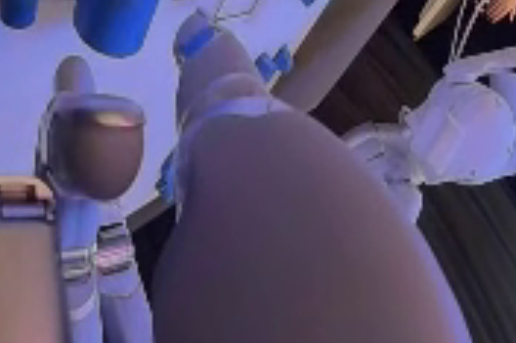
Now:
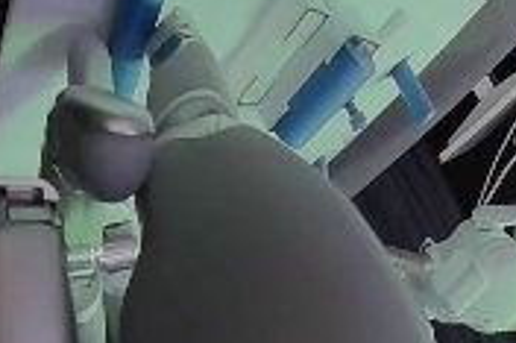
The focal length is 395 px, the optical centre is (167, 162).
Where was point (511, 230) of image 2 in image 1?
[485, 78]
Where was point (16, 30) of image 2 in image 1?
out of view
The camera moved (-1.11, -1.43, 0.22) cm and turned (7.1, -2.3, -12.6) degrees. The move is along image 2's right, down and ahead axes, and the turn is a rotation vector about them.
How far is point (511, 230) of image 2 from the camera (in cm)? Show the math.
Same point in image 1: (485, 78)
Lens distortion: too large to triangulate
Estimated depth ≈ 33.5 cm
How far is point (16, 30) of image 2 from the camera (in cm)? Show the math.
Same point in image 1: out of view, so can't triangulate
Estimated depth ≈ 11.5 cm
